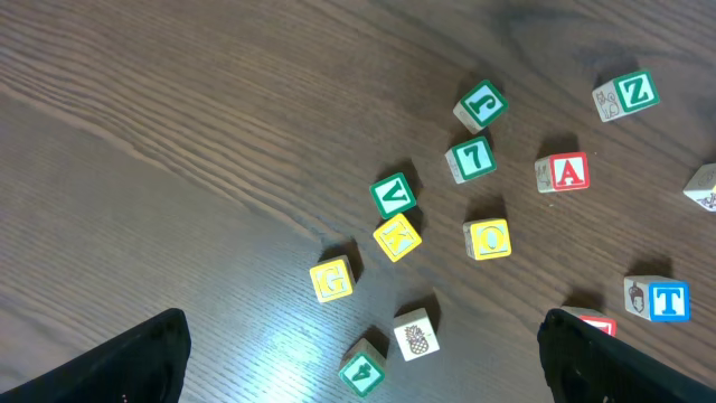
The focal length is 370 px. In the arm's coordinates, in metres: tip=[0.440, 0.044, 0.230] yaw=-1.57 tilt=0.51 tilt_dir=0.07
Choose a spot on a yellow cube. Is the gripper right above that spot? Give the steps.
Yellow cube: pixel (398, 240)
Where the gripper would land: (369, 252)
Error right in the picture ≈ 0.024 m
Error up in the picture ≈ 0.013 m
Picture right, in the arm's axes = (cos(yaw), sin(yaw)) = (cos(-1.57), sin(-1.57)) = (0.001, -1.000)
Picture up, in the arm's axes = (-sin(yaw), cos(yaw)) = (1.000, 0.001)
Move = error right · picture right + error up · picture up = 0.024 · (0.001, -1.000) + 0.013 · (1.000, 0.001) = (0.013, -0.024) m
Target = tip + move = (0.440, 0.044) + (0.013, -0.024) = (0.453, 0.020) m
Length of the move = √(0.013² + (-0.024)²) = 0.027 m
Lined up (within 0.02 m)? 0.027 ≥ 0.02, so no
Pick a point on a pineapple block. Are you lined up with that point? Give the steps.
Pineapple block: pixel (414, 330)
Where the gripper would land: (369, 252)
Error right in the picture ≈ 0.037 m
Error up in the picture ≈ -0.061 m
Picture right, in the arm's axes = (cos(yaw), sin(yaw)) = (cos(-1.57), sin(-1.57)) = (0.001, -1.000)
Picture up, in the arm's axes = (-sin(yaw), cos(yaw)) = (1.000, 0.001)
Move = error right · picture right + error up · picture up = 0.037 · (0.001, -1.000) + (-0.061) · (1.000, 0.001) = (-0.061, -0.037) m
Target = tip + move = (0.440, 0.044) + (-0.061, -0.037) = (0.379, 0.007) m
Length of the move = √((-0.061)² + (-0.037)²) = 0.071 m
Lined up (within 0.02 m)? 0.071 ≥ 0.02, so no
